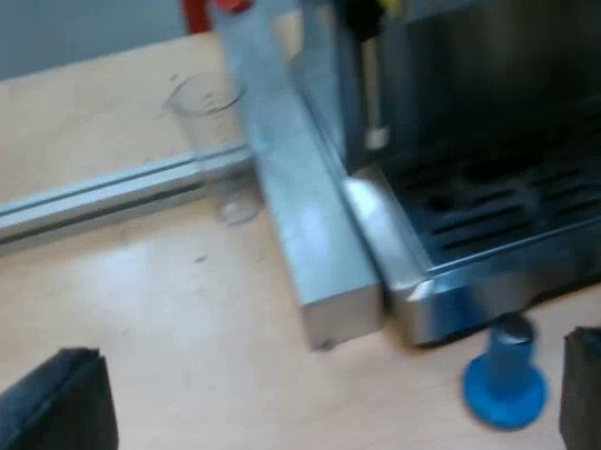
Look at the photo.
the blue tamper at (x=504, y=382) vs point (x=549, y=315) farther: Point (x=549, y=315).
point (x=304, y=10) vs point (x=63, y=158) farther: Point (x=63, y=158).
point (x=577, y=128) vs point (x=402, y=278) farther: Point (x=577, y=128).
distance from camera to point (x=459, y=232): 43.5 centimetres.
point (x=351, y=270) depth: 43.3 centimetres.
